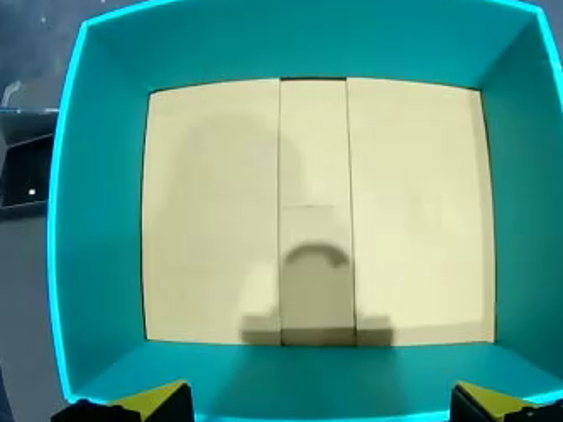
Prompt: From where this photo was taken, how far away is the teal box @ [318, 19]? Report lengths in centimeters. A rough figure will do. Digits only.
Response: 26

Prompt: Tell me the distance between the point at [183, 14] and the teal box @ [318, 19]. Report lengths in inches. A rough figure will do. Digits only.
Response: 4

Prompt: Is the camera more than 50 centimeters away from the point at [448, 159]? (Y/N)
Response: N

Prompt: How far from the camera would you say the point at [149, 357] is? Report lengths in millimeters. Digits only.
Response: 288

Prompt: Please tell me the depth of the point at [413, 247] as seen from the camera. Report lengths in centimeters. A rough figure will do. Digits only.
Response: 32

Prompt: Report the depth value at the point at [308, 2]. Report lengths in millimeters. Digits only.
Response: 237

